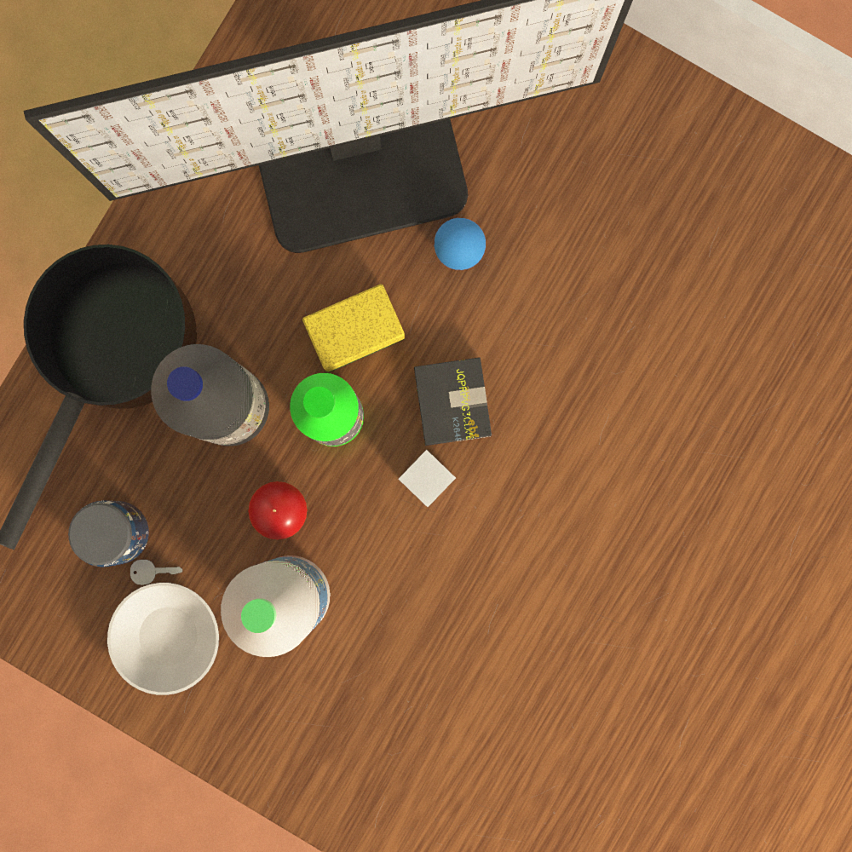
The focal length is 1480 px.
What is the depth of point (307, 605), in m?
1.39
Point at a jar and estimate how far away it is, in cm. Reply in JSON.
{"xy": [108, 532], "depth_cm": 154.0}
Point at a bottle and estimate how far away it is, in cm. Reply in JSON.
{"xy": [326, 410], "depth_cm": 142.9}
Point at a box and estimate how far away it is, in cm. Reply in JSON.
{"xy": [452, 401], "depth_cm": 161.8}
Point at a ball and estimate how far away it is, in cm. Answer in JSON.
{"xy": [459, 244], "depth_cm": 159.8}
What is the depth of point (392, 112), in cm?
147.1
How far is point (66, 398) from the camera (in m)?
1.55
